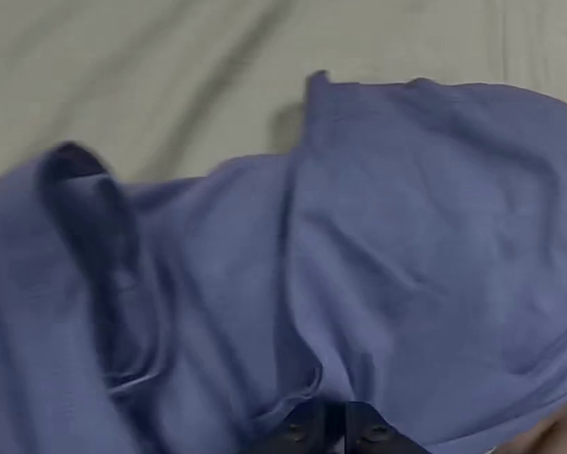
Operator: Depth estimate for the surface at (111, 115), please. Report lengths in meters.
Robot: 0.147
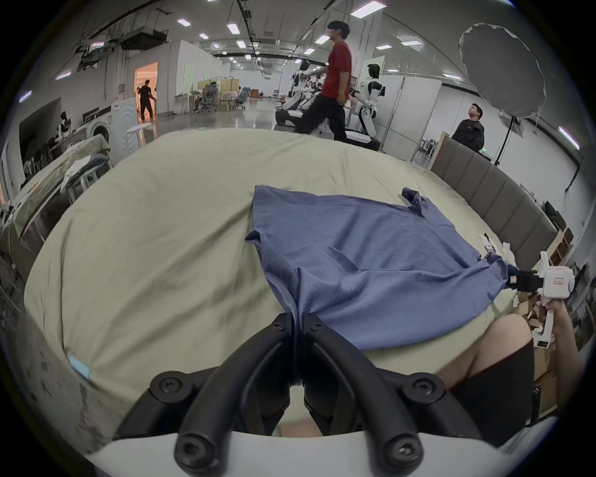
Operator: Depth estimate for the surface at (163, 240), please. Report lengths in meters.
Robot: 0.236
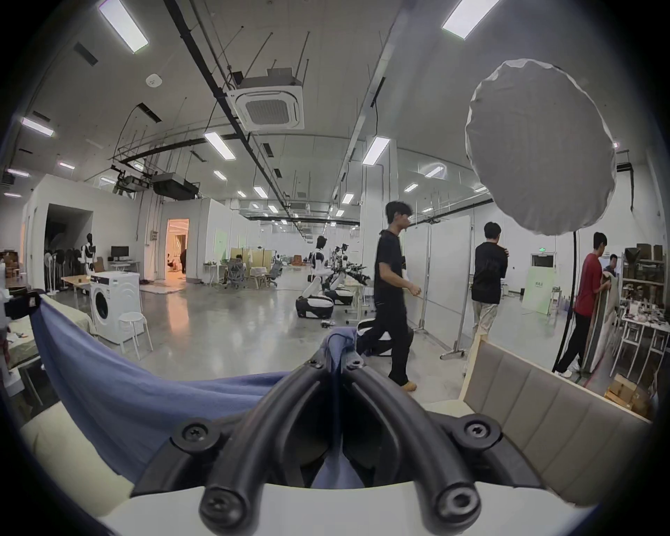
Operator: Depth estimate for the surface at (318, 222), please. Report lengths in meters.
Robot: 7.857
